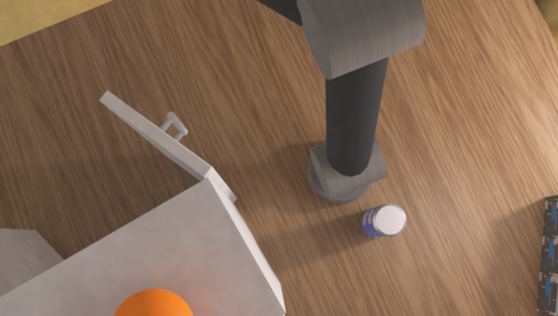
> Along the viewing direction, how far away is the can located at (383, 221)?
approximately 0.945 metres
> Is it the case that pixel (331, 192) is closer to the camera than pixel (555, 64)? Write 1 for yes and 0 for no.
1
> What's the distance from my viewpoint to pixel (476, 299)?
approximately 1.061 metres
> What's the camera's distance to pixel (162, 99)?
approximately 1.105 metres
> Next, the distance between the can located at (383, 221) and pixel (331, 192).
approximately 0.095 metres
> What's the straight distance from pixel (162, 99) over to pixel (366, 228)?
approximately 0.433 metres
> Is pixel (337, 207) out past 0.6 metres from the camera? Write 1 for yes and 0 for no.
1
> the depth at pixel (156, 70)?
approximately 1.112 metres
